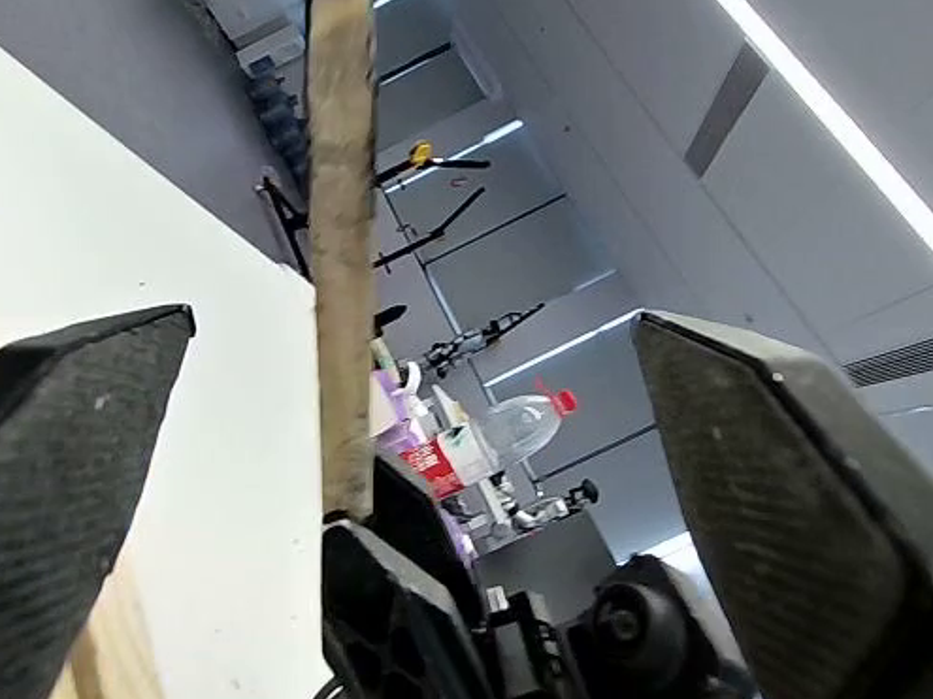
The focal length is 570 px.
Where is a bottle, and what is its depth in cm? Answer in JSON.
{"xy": [515, 428], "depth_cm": 81.0}
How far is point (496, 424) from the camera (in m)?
0.822
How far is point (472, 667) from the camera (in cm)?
13.0
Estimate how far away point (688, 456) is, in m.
0.079
